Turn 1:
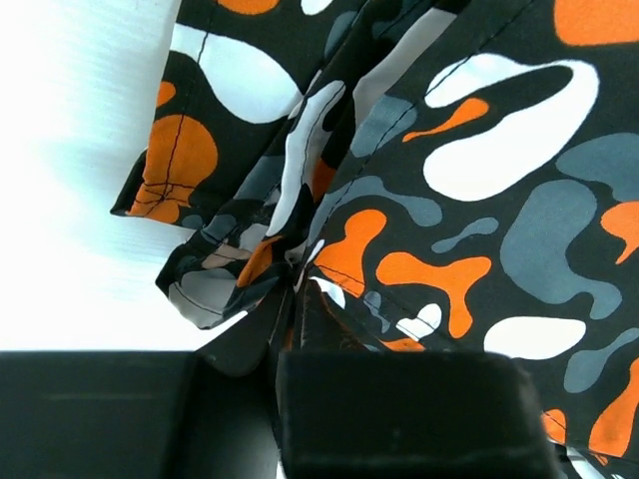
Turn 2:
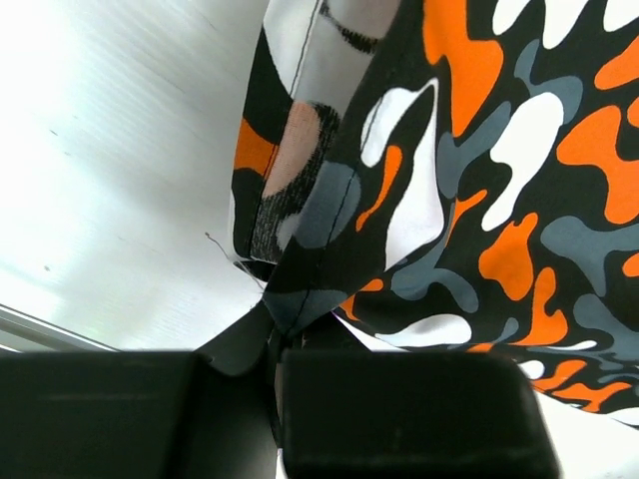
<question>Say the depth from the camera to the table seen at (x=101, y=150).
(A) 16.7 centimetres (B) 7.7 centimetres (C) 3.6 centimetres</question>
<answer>(A)</answer>
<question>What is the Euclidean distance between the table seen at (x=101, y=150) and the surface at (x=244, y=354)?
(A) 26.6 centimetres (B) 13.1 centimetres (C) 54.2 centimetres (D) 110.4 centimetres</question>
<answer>(B)</answer>
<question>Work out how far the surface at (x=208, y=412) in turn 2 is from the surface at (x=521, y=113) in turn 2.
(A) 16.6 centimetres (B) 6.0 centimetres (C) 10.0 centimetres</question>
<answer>(A)</answer>
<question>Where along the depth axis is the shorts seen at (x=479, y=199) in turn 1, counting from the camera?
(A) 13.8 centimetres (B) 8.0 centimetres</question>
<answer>(A)</answer>
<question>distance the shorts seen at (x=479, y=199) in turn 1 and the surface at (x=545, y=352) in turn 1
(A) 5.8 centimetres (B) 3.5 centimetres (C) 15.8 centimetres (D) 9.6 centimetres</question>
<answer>(D)</answer>
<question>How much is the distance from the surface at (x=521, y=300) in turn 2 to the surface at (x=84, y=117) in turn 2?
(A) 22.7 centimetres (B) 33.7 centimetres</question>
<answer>(A)</answer>
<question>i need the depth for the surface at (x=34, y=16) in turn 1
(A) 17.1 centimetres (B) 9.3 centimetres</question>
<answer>(B)</answer>
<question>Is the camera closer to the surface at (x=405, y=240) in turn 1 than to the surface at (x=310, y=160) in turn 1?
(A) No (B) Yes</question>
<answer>(A)</answer>
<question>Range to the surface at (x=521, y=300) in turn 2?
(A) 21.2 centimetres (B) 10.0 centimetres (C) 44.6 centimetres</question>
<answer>(A)</answer>
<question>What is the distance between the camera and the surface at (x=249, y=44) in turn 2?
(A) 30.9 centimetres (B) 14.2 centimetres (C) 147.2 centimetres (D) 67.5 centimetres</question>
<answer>(B)</answer>
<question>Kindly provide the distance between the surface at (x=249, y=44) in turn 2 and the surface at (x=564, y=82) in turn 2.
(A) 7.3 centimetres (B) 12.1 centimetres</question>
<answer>(B)</answer>
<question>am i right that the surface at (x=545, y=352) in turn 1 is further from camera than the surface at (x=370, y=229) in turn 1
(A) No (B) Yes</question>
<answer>(B)</answer>
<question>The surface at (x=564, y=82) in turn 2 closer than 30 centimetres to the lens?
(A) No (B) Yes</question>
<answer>(B)</answer>
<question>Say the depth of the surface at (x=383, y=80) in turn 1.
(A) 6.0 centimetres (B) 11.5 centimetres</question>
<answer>(B)</answer>
